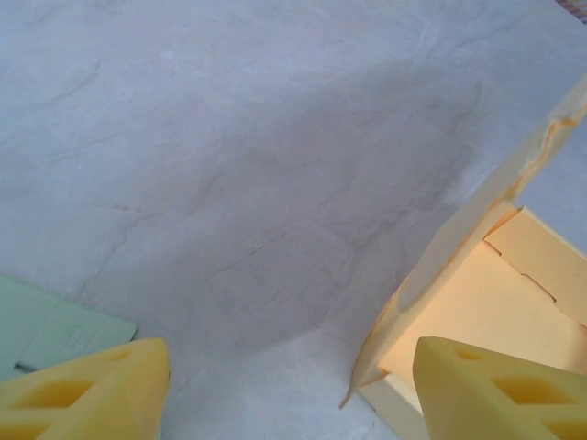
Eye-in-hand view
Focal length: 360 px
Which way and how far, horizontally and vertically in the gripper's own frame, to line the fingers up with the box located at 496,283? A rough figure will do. Right by 143 mm / down by 75 mm
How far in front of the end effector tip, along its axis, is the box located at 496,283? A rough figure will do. About 134 mm
